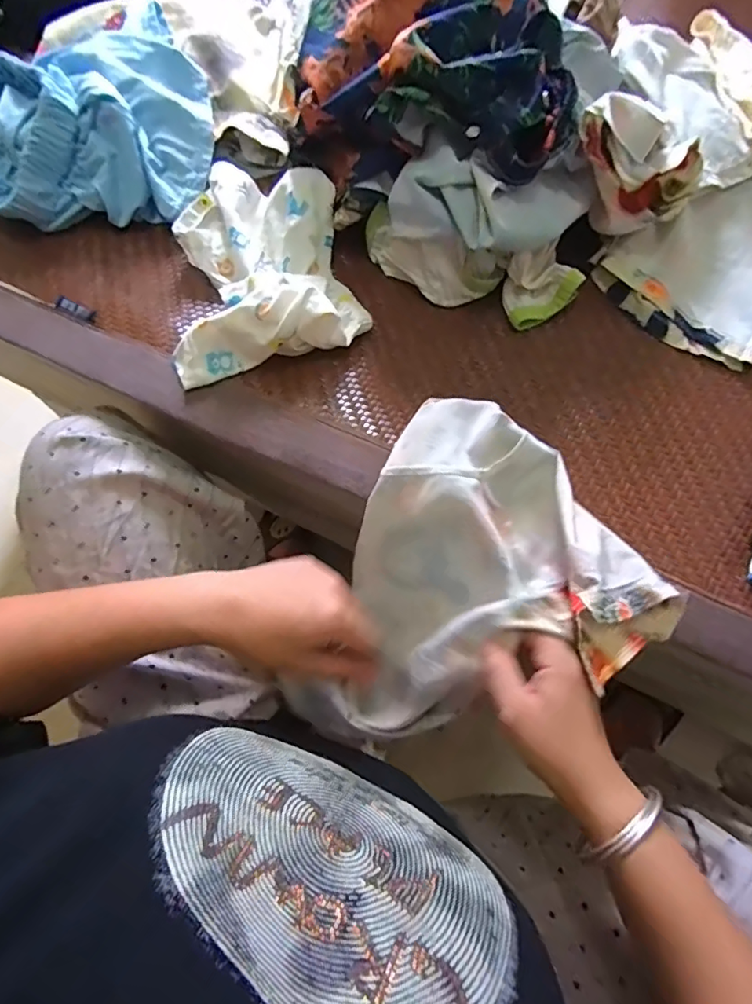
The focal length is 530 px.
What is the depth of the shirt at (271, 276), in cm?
46.8
